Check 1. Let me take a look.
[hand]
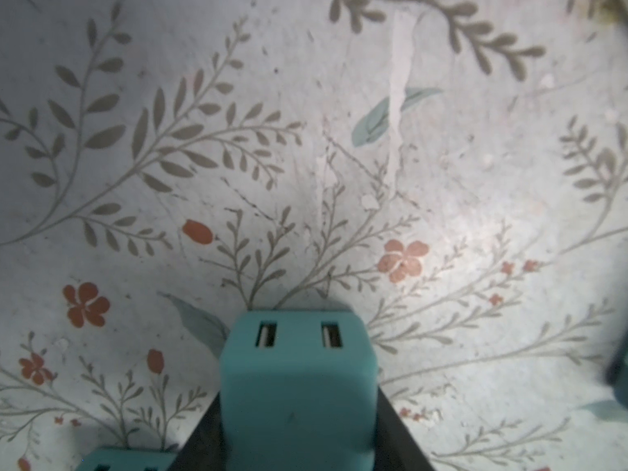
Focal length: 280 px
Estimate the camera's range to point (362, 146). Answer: approximately 77 millimetres
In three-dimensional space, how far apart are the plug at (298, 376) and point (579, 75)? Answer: approximately 98 millimetres
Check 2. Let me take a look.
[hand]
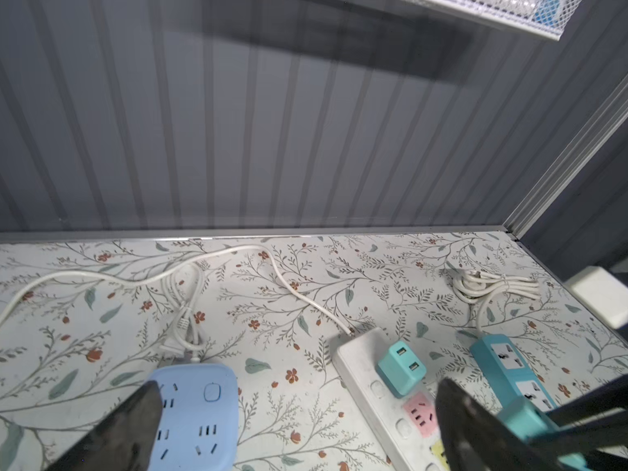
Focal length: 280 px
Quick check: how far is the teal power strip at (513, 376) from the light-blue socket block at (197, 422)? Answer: approximately 394 millimetres
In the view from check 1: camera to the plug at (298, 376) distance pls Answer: approximately 67 millimetres
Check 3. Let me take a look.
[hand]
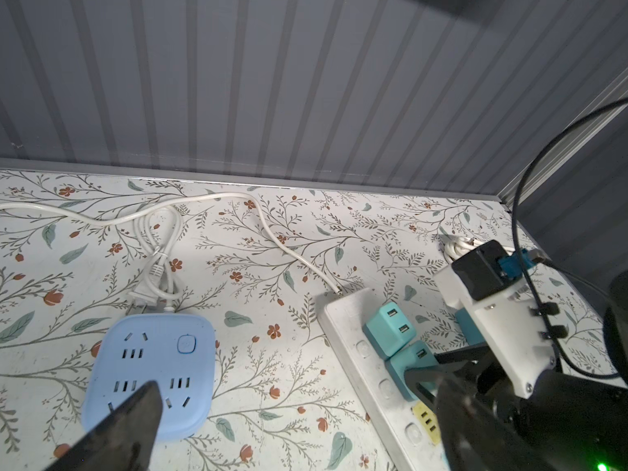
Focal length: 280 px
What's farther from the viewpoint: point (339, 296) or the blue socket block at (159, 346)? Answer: point (339, 296)
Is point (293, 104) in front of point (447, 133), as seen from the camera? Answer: yes
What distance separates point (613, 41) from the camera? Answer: approximately 498 millimetres
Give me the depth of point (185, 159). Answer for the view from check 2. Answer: approximately 421 millimetres
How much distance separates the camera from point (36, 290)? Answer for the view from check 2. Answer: approximately 335 millimetres
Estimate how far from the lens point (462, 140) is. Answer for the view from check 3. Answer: approximately 579 millimetres
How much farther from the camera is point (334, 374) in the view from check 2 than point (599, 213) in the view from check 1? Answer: 271 millimetres
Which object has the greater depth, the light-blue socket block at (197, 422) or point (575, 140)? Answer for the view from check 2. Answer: point (575, 140)
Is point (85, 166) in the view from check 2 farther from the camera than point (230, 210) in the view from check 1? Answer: yes
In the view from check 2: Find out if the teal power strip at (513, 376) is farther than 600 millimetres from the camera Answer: no
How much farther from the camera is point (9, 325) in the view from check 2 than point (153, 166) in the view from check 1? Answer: 222 millimetres
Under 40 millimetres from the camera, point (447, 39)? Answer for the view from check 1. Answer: no
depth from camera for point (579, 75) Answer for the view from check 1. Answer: approximately 73 millimetres
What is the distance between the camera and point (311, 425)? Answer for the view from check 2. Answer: approximately 305 millimetres
